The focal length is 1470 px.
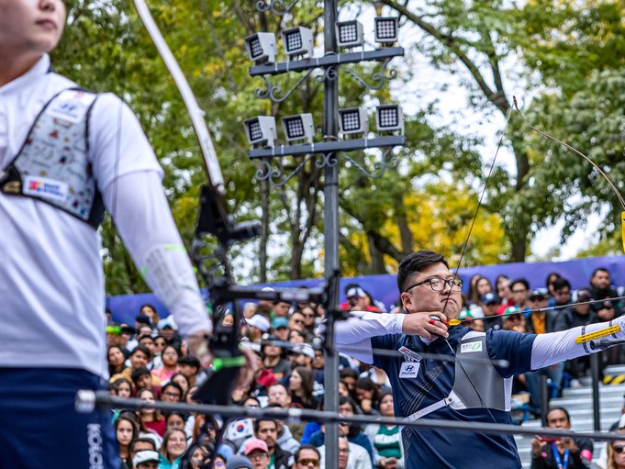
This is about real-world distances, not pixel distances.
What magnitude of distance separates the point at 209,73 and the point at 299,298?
22383 mm

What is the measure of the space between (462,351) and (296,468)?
4.55 meters

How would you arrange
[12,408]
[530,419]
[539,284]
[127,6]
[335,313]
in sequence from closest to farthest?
[12,408]
[335,313]
[530,419]
[539,284]
[127,6]

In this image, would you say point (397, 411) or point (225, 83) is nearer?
point (397, 411)

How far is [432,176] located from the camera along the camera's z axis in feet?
88.3

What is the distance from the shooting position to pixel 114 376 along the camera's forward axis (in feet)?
41.6

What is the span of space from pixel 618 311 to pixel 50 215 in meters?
11.1

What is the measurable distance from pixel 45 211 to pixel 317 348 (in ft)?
4.53

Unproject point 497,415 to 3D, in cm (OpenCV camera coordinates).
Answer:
(71, 69, 556)

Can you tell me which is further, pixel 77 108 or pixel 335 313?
pixel 335 313

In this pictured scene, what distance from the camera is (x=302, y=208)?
2595 centimetres

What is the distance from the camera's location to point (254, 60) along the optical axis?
32.2 feet

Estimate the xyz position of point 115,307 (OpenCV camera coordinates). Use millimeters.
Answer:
(-2339, 874, 17706)

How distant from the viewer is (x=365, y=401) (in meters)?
11.7

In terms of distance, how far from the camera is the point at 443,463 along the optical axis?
17.7 feet

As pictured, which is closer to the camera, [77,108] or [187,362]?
[77,108]

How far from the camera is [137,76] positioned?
2253 cm

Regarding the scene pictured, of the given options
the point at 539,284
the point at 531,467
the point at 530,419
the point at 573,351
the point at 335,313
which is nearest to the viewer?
the point at 335,313

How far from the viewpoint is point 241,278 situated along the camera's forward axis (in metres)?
25.9

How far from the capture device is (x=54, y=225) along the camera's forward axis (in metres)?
3.07

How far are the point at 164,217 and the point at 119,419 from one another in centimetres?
795

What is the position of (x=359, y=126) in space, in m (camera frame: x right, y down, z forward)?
(0.32, -0.74, 10.00)

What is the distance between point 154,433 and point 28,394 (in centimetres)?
823
